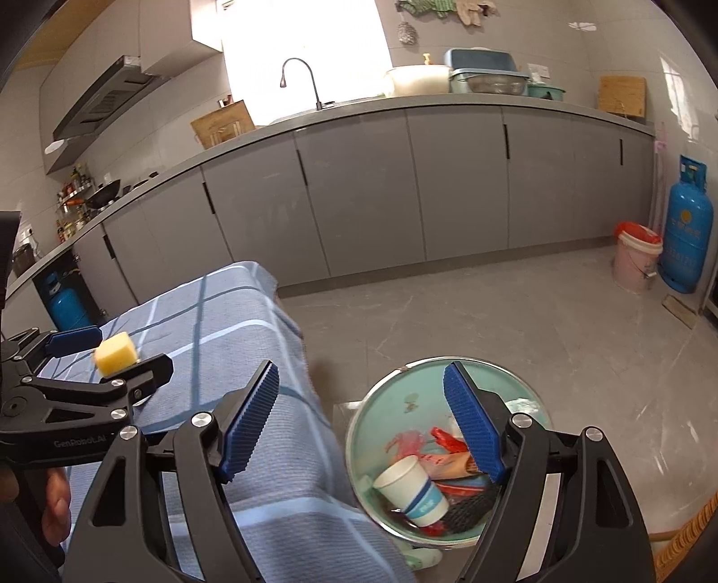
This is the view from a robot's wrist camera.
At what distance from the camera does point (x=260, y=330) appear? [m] 0.278 meters
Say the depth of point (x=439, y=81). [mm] 794 millimeters
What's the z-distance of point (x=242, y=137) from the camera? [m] 0.877 meters
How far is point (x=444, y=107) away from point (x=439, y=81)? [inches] 4.7 inches
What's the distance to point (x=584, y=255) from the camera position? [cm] 109.9 centimeters
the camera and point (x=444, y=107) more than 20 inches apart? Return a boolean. true
